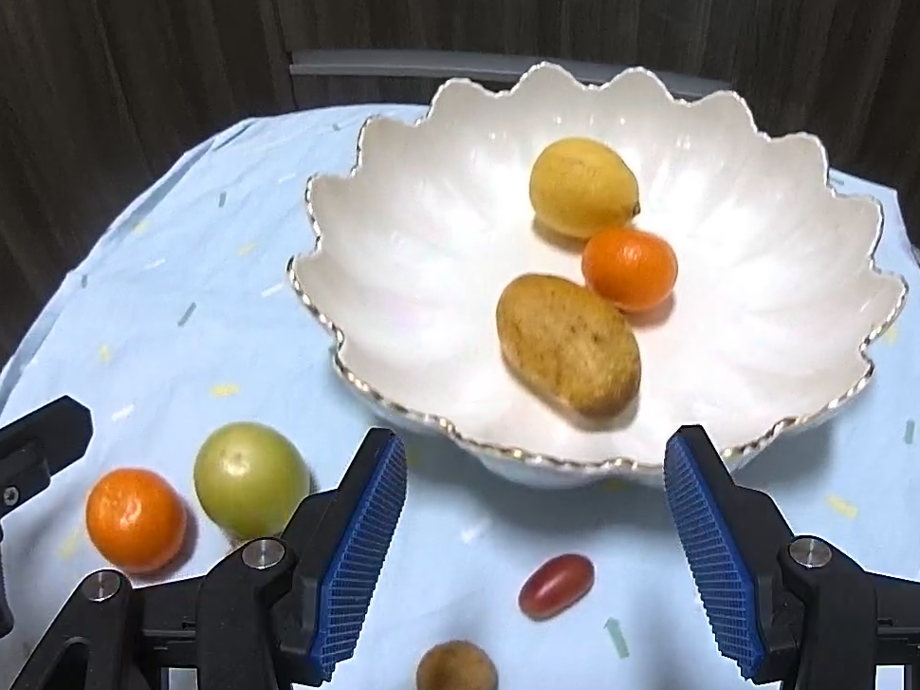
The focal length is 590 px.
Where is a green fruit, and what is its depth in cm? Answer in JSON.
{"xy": [248, 479], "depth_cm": 18.9}
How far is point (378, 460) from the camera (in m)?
0.100
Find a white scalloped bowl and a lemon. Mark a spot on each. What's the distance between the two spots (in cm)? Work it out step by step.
White scalloped bowl: at (412, 250), depth ≈ 31.3 cm
Lemon: at (582, 188), depth ≈ 29.8 cm
Offset across the image ≈ 9.6 cm
Depth offset = 31.3 - 29.8 = 1.5 cm
Total distance = sqrt(offset across the image^2 + depth offset^2) = sqrt(9.6^2 + 1.5^2) = 9.7 cm
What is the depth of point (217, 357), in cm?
27.2
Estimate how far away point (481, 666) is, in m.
0.163
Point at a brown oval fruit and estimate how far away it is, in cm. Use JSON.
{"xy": [568, 359], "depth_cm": 23.6}
